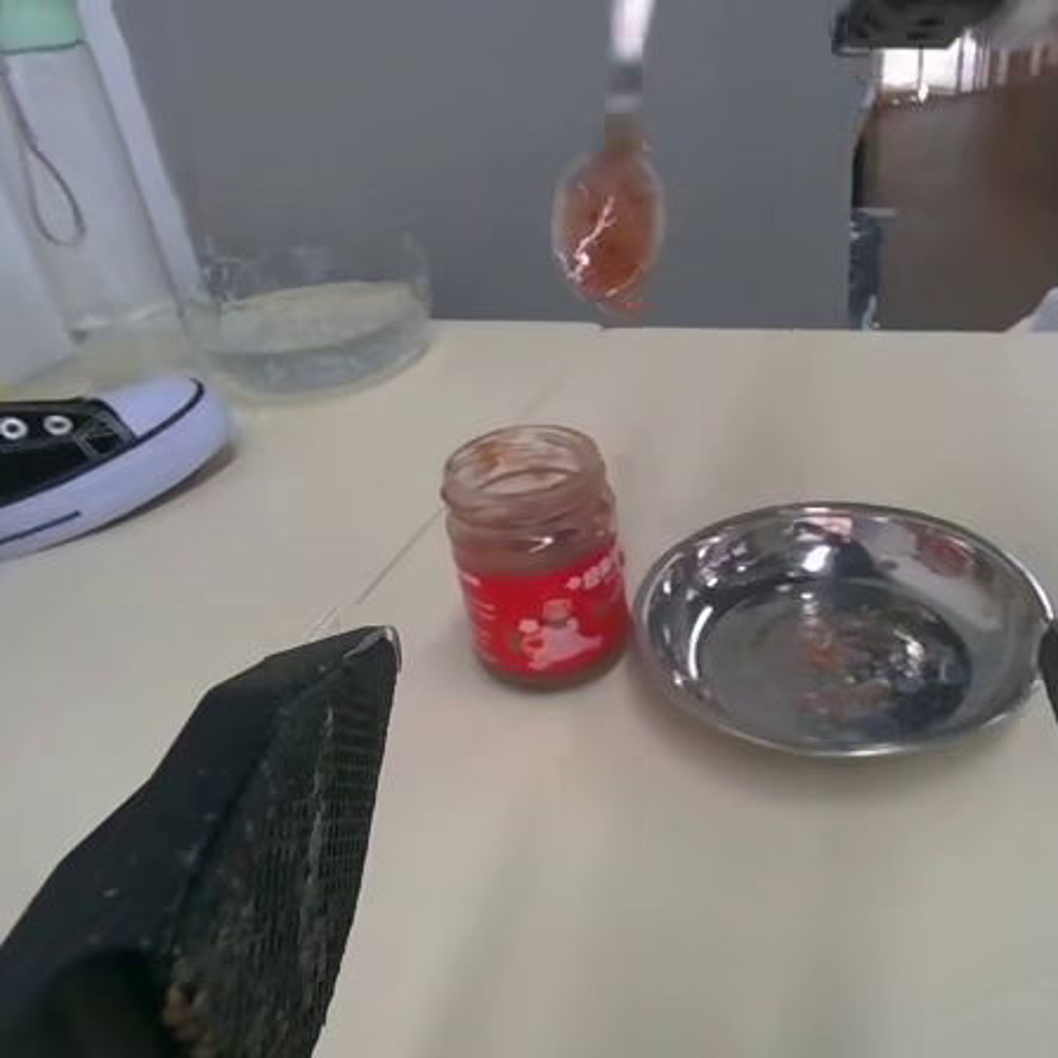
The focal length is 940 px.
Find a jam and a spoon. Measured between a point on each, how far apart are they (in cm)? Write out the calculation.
Jam: pixel (530, 497), depth ≈ 29.9 cm
Spoon: pixel (608, 201), depth ≈ 23.2 cm
Offset across the image ≈ 7.3 cm
Depth offset = 29.9 - 23.2 = 6.7 cm
Total distance = sqrt(offset across the image^2 + depth offset^2) = sqrt(7.3^2 + 6.7^2) = 9.9 cm
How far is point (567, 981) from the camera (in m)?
0.24
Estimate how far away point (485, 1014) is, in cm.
23.2
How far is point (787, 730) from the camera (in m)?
0.29
